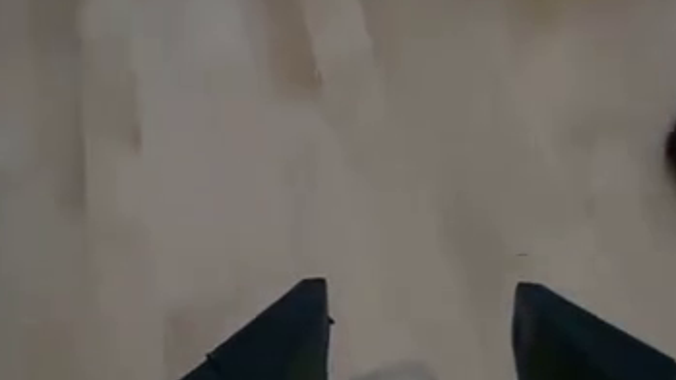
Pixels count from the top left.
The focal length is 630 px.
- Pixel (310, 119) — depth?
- roughly 42.6 centimeters
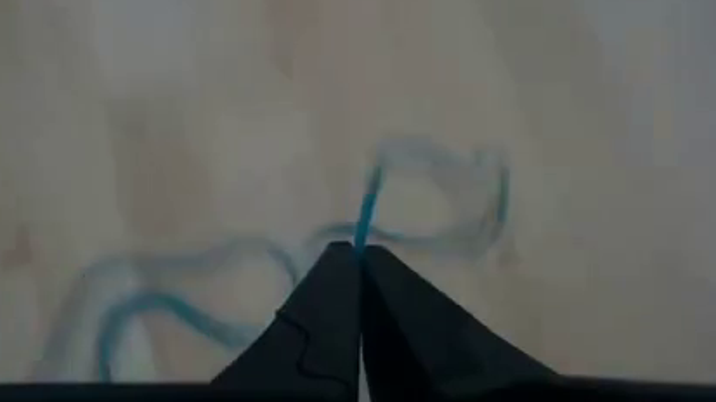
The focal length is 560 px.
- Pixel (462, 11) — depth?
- roughly 25.4 centimeters
